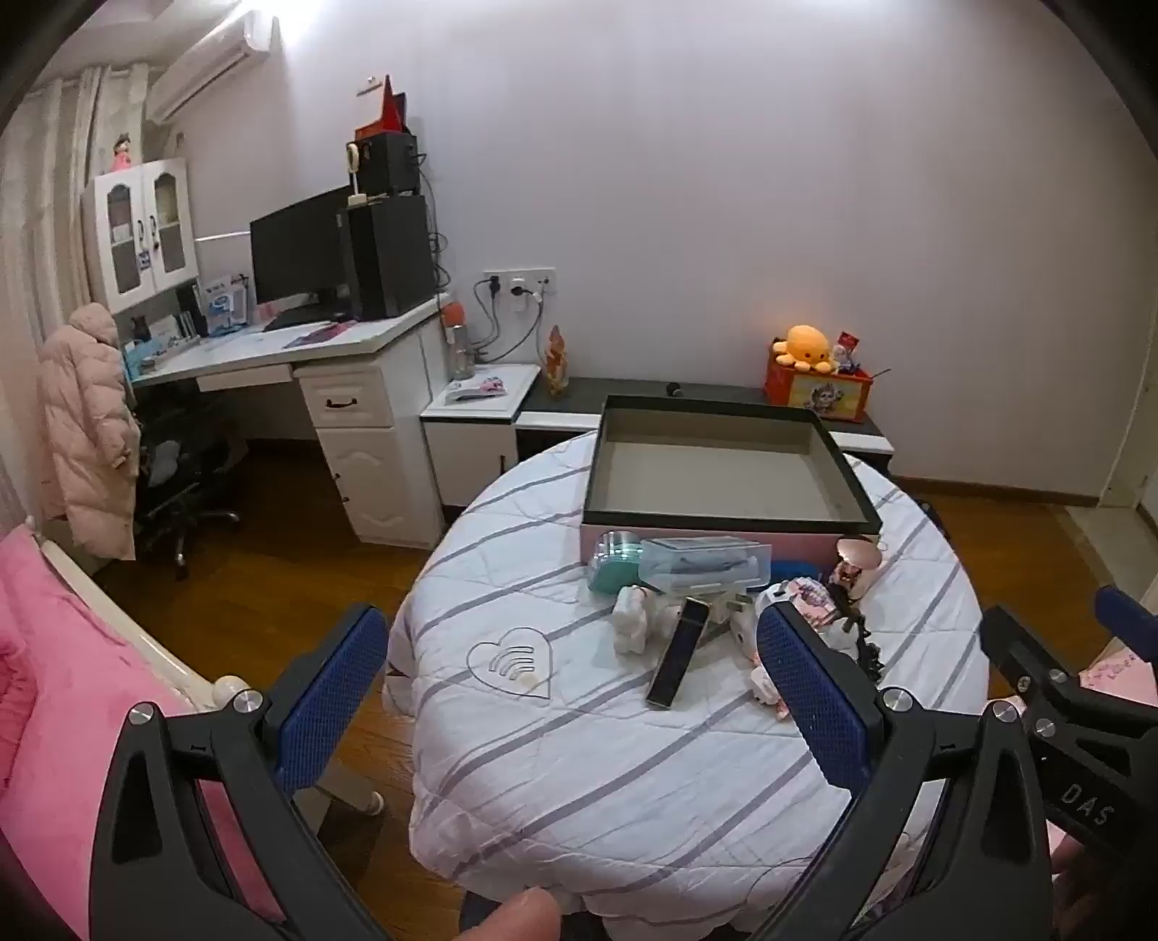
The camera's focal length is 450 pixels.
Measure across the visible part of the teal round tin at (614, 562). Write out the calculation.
Physical size ≈ 5.5 cm
Opposite edges: (611, 596), (618, 530)
Size in pixels = sqrt((618 - 611)^2 + (596 - 530)^2) = 66 px
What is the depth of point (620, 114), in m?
1.03
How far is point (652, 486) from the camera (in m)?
0.48
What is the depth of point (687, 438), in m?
0.56
